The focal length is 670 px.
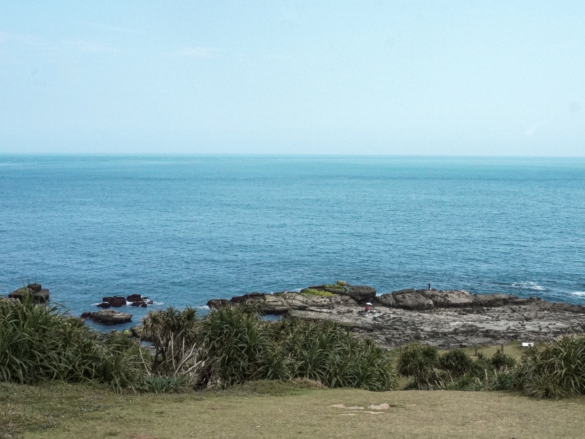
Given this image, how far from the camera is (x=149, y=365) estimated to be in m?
13.2

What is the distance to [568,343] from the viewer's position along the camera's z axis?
11.4 meters

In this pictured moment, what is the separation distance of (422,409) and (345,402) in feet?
4.32

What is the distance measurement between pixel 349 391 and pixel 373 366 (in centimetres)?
314

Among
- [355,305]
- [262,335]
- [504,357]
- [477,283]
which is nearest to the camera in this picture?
[262,335]

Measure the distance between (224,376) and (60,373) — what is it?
308 cm

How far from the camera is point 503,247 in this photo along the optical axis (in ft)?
218

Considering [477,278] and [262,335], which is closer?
[262,335]

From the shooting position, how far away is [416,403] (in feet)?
33.9

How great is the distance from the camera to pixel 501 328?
35.1 meters

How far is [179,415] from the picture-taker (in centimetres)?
925

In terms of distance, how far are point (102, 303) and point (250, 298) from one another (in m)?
9.27

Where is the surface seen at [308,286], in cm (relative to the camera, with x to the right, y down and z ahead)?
(121, 489, 4876)

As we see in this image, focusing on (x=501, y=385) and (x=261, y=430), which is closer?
(x=261, y=430)

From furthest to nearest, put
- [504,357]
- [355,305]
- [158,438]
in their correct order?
[355,305]
[504,357]
[158,438]

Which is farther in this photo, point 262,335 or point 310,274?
point 310,274

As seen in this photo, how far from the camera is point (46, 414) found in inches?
346

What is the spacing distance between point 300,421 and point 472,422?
2.28 meters

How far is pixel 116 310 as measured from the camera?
1619 inches

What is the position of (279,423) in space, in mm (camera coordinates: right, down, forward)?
(-154, 2620, 8675)

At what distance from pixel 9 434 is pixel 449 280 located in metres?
45.3

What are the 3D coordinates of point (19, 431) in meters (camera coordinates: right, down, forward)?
(-3.07, 2.40, 7.97)

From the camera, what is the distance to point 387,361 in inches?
683
